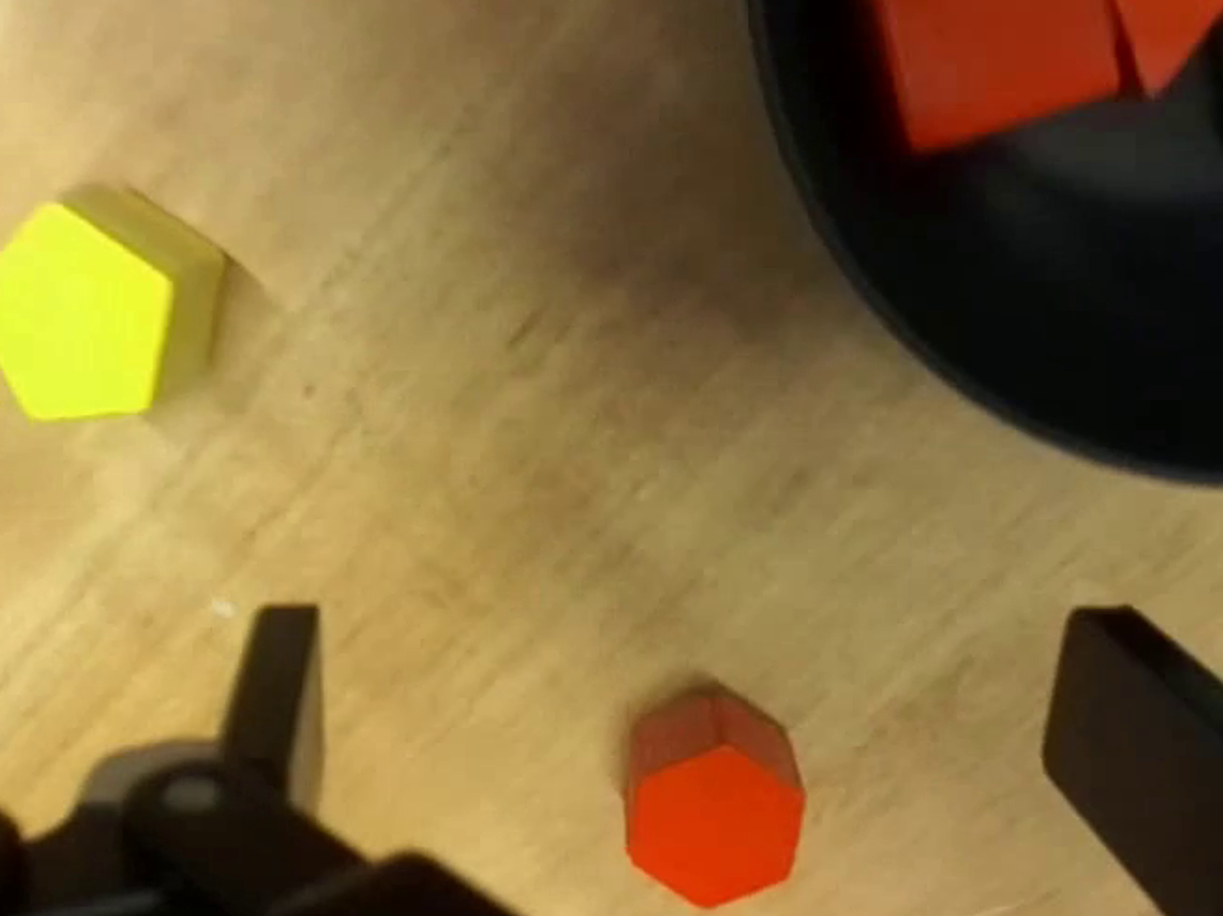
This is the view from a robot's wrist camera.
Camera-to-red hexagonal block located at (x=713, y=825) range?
Approx. 28.4 centimeters
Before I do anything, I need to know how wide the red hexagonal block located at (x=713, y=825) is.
Approx. 3.7 centimeters
